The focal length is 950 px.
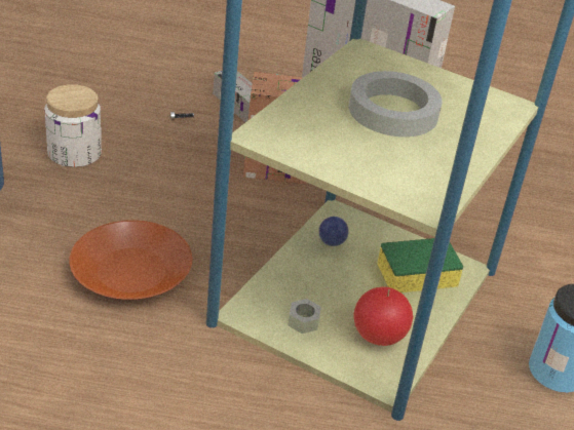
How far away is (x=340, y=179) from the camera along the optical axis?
39.71 inches

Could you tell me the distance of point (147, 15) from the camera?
1860mm

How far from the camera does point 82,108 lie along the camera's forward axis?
139.4 centimetres

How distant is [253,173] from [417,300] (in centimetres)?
34.9

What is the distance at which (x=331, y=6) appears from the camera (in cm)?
140.5

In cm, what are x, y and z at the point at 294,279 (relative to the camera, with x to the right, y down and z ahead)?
(1.0, 8.7, 128.6)

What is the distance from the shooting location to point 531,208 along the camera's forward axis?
148.5 centimetres

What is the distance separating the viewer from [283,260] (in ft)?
4.32

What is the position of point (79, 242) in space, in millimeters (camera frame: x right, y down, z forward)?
(-275, 37, 1284)

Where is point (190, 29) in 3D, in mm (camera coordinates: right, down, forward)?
(-185, -358, 1836)

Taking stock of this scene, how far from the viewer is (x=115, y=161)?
1.48 meters

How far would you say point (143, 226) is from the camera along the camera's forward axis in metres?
1.33

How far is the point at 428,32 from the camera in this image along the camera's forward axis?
1327mm

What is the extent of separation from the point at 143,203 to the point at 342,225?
298 mm

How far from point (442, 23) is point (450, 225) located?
0.49 metres
